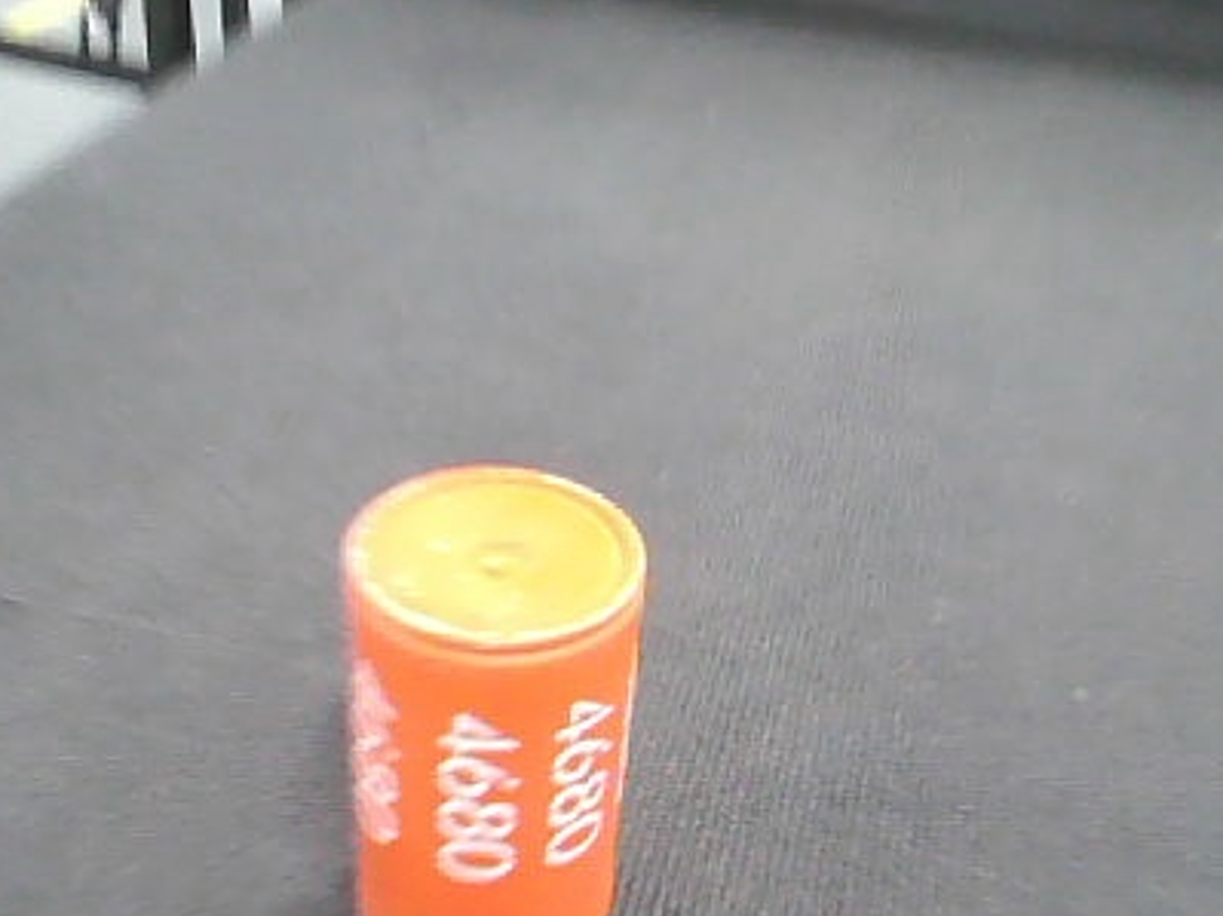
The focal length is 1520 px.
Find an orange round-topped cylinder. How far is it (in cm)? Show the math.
Location: (495, 580)
Edges: (350, 729), (626, 729)
Size in the image = 626 - 350 = 276 px
Real size ≈ 4.1 cm
Depth = focal length · real size / size in the image = 1520 · 4.1 / 276 = 22.6 cm
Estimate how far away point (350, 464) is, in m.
0.367
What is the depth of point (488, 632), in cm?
19.9
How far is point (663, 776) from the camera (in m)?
0.294
